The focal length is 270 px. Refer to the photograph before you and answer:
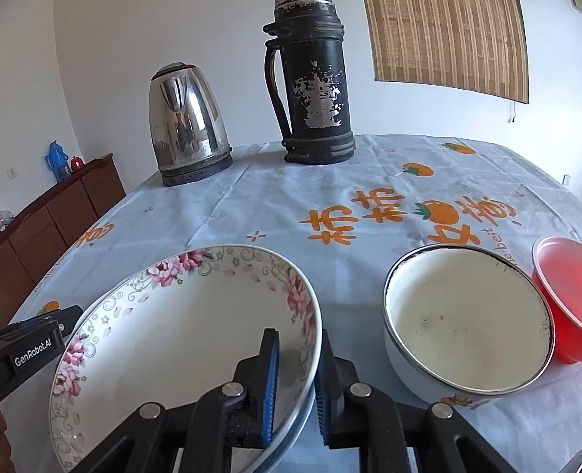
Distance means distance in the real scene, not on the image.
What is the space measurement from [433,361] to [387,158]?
0.40 metres

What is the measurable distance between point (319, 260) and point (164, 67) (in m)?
0.49

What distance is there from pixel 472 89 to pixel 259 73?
4.617 feet

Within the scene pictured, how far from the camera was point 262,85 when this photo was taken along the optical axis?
5.074 feet

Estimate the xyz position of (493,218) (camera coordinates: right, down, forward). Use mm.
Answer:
(249, -31, 264)

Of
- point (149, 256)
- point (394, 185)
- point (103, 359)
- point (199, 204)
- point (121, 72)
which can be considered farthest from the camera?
point (121, 72)

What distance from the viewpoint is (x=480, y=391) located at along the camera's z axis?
0.256 feet

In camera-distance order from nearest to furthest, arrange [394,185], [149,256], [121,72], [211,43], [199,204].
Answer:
[149,256]
[394,185]
[199,204]
[211,43]
[121,72]

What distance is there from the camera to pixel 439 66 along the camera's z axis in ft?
4.26

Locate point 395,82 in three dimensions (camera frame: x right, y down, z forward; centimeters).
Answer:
(65.4, -99.9, 142.3)

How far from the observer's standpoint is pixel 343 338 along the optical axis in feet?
0.55

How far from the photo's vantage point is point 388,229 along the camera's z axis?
0.27 m

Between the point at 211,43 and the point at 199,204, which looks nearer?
the point at 199,204

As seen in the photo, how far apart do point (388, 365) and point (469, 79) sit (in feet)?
6.45

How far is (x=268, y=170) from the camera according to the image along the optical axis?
47.3 cm

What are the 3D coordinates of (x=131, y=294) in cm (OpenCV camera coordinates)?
(-12.1, 4.1, 17.5)

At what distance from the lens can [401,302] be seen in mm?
157

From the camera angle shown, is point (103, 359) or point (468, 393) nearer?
point (468, 393)

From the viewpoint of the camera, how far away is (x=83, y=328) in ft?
0.46

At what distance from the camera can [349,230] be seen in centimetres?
27.2

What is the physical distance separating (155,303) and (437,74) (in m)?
1.92

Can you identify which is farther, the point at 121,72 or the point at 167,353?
the point at 121,72

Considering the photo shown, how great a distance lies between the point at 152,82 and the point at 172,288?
462mm
